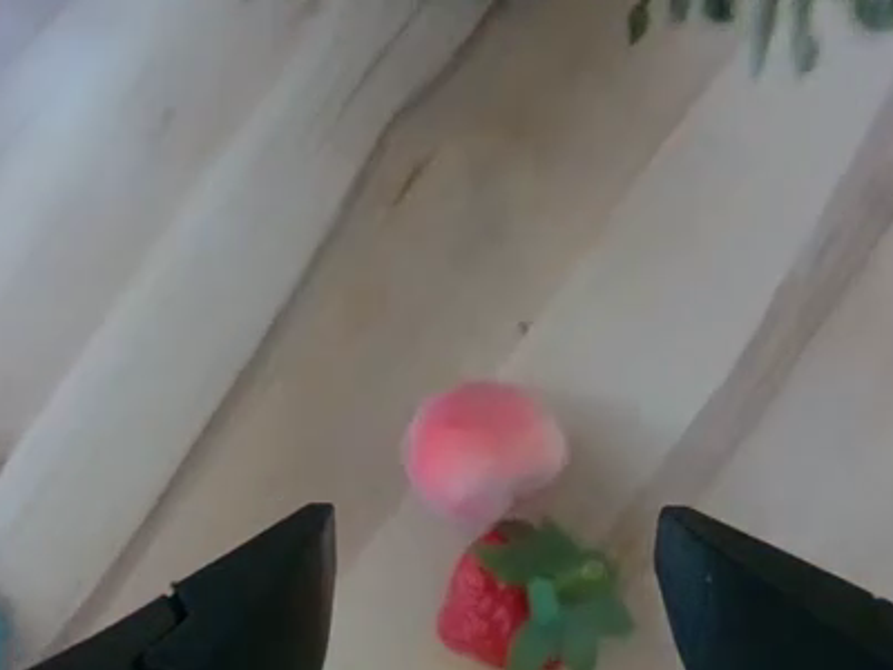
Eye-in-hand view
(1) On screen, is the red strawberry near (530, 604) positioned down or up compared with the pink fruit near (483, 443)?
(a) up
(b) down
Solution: b
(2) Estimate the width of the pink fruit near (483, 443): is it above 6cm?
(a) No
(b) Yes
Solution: a
